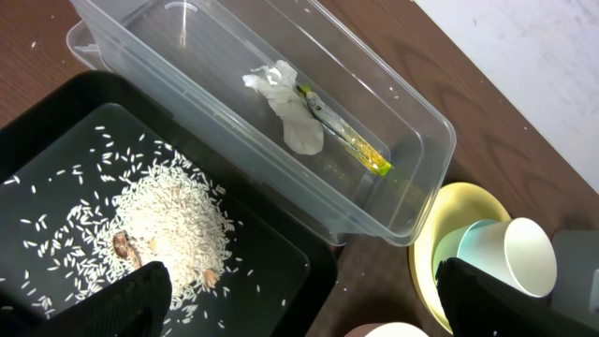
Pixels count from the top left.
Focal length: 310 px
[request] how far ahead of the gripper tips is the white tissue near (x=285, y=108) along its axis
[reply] 22.3 centimeters.
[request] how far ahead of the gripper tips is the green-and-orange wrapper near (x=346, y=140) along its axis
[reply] 22.4 centimeters.
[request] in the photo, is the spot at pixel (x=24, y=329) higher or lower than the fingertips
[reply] Lower.
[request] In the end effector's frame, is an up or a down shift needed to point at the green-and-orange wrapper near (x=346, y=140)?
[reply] Down.
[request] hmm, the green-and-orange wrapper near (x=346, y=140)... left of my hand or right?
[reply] Right.
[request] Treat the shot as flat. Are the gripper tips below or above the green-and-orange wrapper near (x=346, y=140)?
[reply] Below.
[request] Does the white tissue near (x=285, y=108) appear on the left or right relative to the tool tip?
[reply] Left.
